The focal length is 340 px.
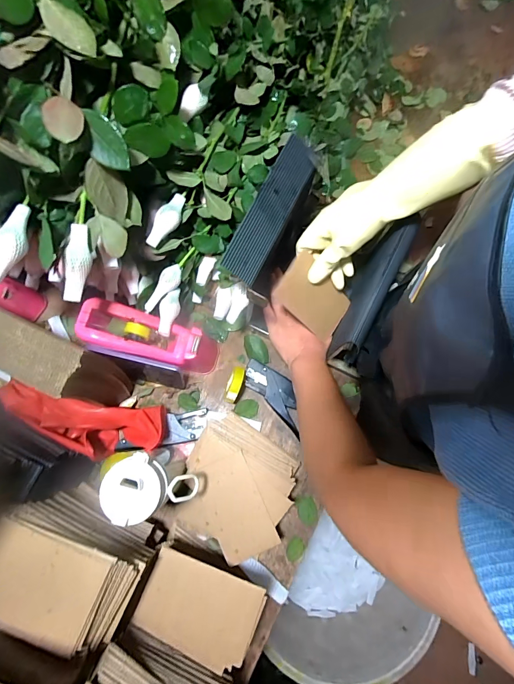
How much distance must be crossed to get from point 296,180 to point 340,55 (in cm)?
37.6

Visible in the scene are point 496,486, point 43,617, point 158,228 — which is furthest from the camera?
point 158,228

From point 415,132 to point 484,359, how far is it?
697 millimetres

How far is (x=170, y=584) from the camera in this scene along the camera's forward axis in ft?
1.320

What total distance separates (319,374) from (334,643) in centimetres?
98.0

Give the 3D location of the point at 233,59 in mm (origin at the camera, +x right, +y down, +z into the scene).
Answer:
(-35, -415, 501)

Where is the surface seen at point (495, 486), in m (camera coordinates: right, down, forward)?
(0.123, 0.075, 0.176)

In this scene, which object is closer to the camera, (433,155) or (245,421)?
(433,155)

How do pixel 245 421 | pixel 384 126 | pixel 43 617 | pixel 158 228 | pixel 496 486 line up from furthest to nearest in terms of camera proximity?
pixel 384 126 > pixel 245 421 > pixel 158 228 > pixel 43 617 > pixel 496 486

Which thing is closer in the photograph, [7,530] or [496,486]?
[496,486]

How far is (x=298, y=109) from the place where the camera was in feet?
1.944

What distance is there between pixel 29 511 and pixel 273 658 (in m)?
0.893

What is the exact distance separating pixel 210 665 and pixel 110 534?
0.200 metres

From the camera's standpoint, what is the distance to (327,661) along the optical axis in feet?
2.971

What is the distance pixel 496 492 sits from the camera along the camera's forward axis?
0.173m

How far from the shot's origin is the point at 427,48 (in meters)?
0.770

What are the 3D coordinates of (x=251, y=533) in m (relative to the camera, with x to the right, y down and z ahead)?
(-0.009, 0.274, 0.473)

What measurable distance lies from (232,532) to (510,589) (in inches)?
15.28

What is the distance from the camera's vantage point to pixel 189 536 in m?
0.510

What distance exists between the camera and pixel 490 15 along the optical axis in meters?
0.796

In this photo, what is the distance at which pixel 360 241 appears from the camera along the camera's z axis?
44.3 centimetres

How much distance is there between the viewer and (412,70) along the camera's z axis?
75.5 centimetres

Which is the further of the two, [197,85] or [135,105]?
[197,85]
